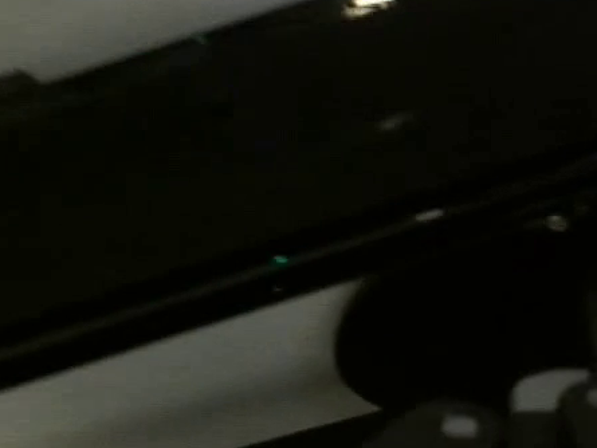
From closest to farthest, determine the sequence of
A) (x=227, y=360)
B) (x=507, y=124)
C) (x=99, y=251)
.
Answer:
(x=507, y=124), (x=99, y=251), (x=227, y=360)

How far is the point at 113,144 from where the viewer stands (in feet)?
0.975

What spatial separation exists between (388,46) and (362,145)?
0.096 feet

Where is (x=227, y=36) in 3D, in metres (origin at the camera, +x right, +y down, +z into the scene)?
(-0.019, -0.054, 0.296)

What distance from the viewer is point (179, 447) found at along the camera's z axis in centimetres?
49.2

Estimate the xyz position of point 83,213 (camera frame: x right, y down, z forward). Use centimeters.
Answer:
(-5.8, -0.3, 29.6)

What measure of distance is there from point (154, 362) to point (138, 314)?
0.159 meters

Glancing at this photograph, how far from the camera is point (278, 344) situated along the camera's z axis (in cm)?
43.7

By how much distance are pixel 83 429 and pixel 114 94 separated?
22.2 cm

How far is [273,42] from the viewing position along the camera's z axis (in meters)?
0.290

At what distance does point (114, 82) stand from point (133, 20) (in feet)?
0.074

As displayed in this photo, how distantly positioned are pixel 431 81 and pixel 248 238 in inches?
2.61

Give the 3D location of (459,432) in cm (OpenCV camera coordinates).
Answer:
(1.9, 2.5, 11.7)

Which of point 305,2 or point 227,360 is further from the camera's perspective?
point 227,360

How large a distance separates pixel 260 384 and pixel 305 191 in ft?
0.652

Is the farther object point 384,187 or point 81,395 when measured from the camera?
point 81,395

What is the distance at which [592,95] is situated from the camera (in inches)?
10.17

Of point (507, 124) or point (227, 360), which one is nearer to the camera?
point (507, 124)

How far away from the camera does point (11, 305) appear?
0.297 m

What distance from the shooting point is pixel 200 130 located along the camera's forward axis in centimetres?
29.0

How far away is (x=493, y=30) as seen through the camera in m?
0.270

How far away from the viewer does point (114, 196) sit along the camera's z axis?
0.964 ft

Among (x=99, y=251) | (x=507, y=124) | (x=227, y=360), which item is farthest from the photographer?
(x=227, y=360)
